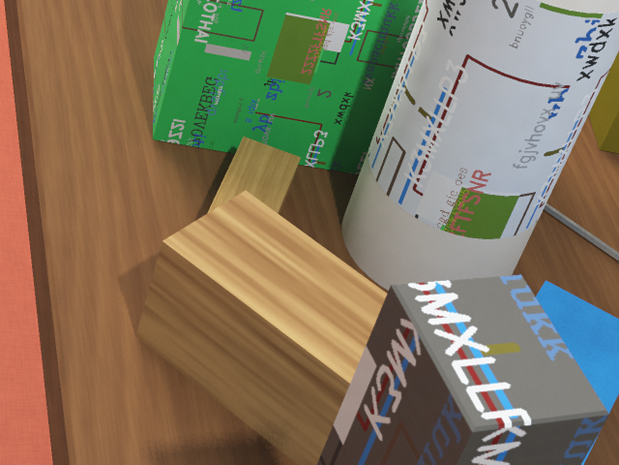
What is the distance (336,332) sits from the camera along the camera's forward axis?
568 millimetres

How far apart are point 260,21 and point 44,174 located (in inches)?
4.28

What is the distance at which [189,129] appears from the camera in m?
0.70

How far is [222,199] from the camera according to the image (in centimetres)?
65.6

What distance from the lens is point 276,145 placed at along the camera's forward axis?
27.85 inches

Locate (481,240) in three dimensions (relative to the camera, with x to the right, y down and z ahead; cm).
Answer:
(6.8, 0.3, 64.6)

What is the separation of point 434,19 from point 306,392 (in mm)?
149

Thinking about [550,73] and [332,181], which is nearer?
[550,73]

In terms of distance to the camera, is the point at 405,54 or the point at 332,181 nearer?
the point at 405,54

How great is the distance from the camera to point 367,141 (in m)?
0.71

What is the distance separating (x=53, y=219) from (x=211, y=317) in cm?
10.1

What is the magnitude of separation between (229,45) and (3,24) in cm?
157.0

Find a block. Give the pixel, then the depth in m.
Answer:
(261, 322), 0.566 m

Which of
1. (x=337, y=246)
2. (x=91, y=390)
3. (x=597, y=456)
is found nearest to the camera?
(x=91, y=390)

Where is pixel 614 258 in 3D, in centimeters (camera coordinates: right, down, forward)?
(13.6, 1.1, 72.4)

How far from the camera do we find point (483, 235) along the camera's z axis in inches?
25.37

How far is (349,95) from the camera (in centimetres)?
69.2

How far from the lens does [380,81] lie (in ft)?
2.26
